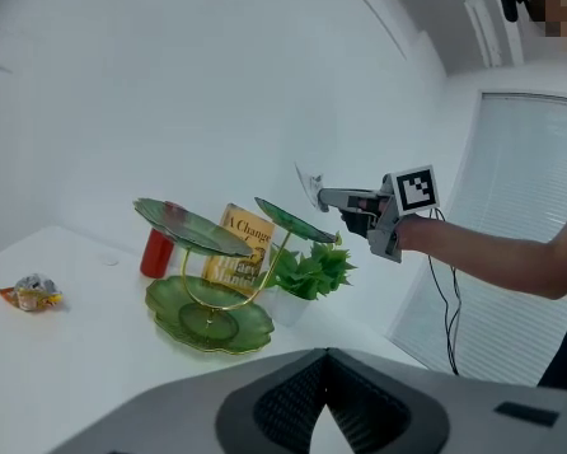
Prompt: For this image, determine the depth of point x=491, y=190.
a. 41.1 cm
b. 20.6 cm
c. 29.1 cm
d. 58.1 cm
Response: d

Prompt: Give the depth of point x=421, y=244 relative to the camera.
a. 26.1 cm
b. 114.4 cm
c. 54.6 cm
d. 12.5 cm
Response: a

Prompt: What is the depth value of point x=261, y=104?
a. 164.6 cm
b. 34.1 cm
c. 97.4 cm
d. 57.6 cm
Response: d

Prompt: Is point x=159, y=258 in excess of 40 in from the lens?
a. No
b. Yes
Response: a

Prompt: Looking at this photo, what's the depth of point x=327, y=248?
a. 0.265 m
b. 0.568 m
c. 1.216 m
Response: b

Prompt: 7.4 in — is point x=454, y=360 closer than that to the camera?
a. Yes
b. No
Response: b

